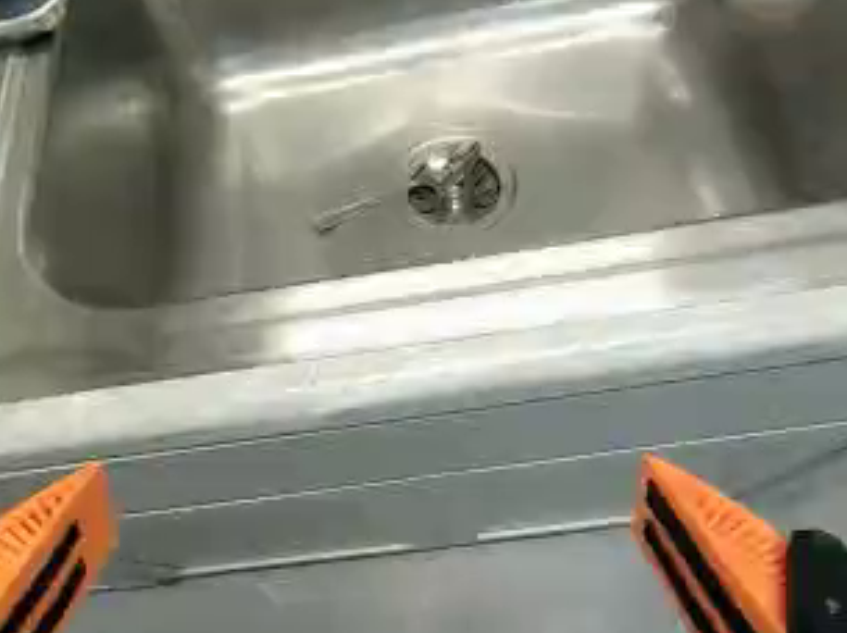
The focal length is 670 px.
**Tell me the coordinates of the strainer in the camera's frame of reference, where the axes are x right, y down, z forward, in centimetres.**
(8.3, -13.3, 61.9)

